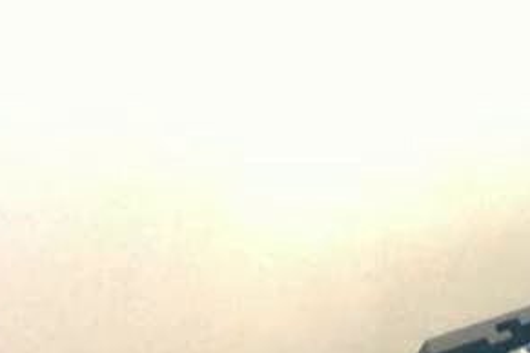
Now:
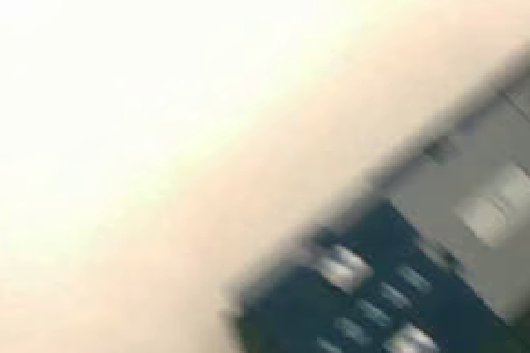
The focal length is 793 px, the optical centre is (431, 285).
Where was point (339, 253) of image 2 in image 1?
[521, 339]
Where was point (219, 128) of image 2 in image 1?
[430, 218]
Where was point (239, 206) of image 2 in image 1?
[427, 286]
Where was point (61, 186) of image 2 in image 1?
[288, 217]
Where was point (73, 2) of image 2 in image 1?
[347, 83]
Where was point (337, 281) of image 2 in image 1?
out of view
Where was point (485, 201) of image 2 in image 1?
out of view
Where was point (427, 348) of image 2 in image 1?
out of view
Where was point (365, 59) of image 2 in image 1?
out of view
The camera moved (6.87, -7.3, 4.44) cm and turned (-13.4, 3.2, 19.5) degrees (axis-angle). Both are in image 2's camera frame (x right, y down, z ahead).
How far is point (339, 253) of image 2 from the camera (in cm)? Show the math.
In image 1: (521, 339)
Lens distortion: small
Without the rotation = (521, 339) rotated by (13.4, -3.2, -19.5) degrees = (459, 130)
Parallax in y = 130 - 253 = -123 px
Pixels from centre = 130 - 285 = -155 px
Depth = (focal length * move down - pixels from centre * move ahead) / parallax = (793 * (-7.3) - (-155) * 4.44) / (-123) = (-5788.9 - (-688.2)) / (-123) = -5100.7 / (-123) = 41.5 cm
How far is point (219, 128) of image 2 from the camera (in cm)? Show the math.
In image 1: (430, 218)
Lens distortion: small
Without the rotation = (430, 218) rotated by (13.4, -3.2, -19.5) degrees = (329, 39)
Parallax in x = 329 - 219 = 110 px
Pixels from centre = 329 - 431 = -102 px
Depth = (focal length * move right - pixels from centre * move ahead) / parallax = (793 * 6.87 - (-102) * 4.44) / 110 = (5447.91 - (-452.88)) / 110 = 5900.79 / 110 = 53.6 cm
